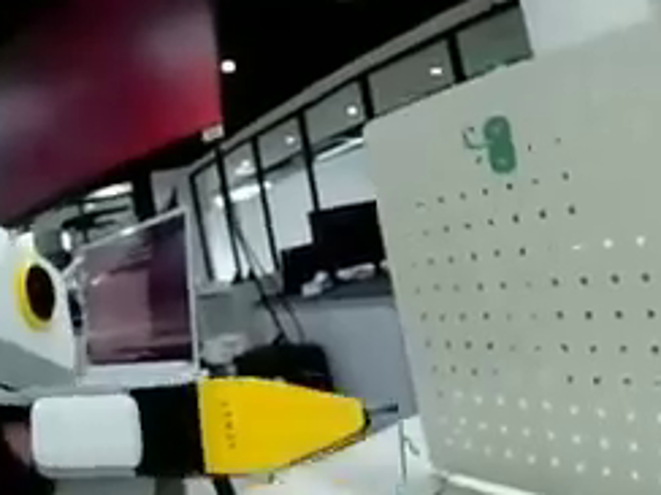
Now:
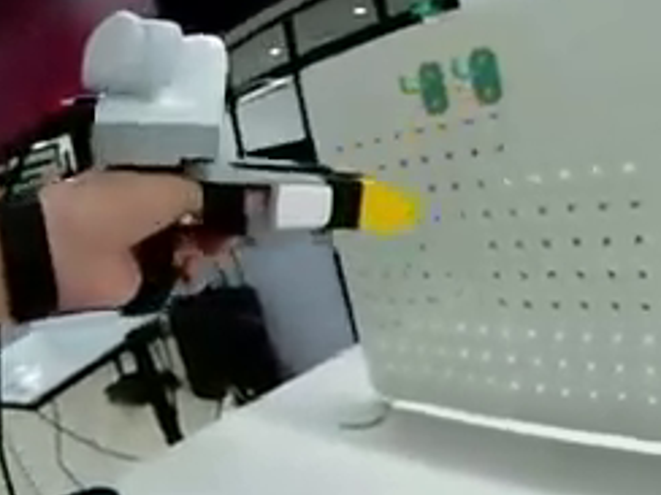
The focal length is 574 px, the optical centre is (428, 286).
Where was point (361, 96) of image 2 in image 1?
[421, 155]
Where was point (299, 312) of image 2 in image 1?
[364, 375]
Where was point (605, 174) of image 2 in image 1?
[654, 243]
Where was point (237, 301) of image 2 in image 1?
[303, 358]
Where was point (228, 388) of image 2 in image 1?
hidden
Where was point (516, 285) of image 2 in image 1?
[563, 358]
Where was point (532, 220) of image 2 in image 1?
[580, 290]
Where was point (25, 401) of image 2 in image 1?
hidden
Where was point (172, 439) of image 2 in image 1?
out of view
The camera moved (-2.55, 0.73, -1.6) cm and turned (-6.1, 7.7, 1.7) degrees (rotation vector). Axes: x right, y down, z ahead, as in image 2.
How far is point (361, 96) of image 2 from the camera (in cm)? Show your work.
Match in image 1: (421, 155)
Lens distortion: too large to triangulate
Depth by eye ≈ 50.7 cm
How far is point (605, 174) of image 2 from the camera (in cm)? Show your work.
Match in image 1: (654, 243)
Lens distortion: too large to triangulate
Depth by eye ≈ 39.0 cm
